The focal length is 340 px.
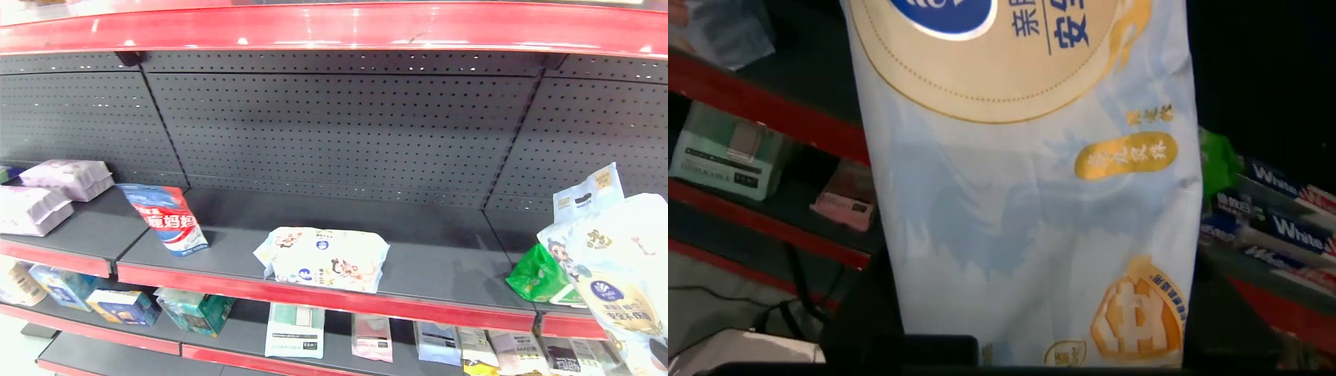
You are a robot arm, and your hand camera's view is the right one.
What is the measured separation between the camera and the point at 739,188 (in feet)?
2.189

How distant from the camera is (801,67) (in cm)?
35.9

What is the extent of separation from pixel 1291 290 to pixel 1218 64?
295 mm

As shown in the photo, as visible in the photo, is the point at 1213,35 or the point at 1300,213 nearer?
the point at 1300,213

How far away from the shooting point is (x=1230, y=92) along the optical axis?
0.474 metres

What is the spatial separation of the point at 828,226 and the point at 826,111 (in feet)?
1.345

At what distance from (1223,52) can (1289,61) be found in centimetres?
8.4

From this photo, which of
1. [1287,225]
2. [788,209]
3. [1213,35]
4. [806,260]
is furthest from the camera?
[806,260]

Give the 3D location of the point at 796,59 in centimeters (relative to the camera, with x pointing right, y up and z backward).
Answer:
(-21.4, 13.6, -36.1)

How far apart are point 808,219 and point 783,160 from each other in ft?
0.424

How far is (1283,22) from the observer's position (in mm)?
423

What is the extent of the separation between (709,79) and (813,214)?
0.388 m

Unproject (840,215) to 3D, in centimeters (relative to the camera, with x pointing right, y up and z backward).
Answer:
(-31.5, -5.3, -67.5)

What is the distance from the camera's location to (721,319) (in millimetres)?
1003

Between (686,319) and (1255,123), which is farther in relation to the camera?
(686,319)

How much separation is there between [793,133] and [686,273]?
1.032 m

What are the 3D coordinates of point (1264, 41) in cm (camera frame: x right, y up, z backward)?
(34.2, 19.1, -44.0)

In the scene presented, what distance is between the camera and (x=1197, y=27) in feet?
1.459

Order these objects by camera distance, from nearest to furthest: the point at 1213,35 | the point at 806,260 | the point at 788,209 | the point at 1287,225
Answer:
1. the point at 1287,225
2. the point at 1213,35
3. the point at 788,209
4. the point at 806,260

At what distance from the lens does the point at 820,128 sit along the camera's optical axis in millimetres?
348

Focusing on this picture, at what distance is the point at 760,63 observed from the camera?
35.2cm

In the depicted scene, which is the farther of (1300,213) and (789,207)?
(789,207)

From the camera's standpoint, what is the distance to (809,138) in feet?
1.166
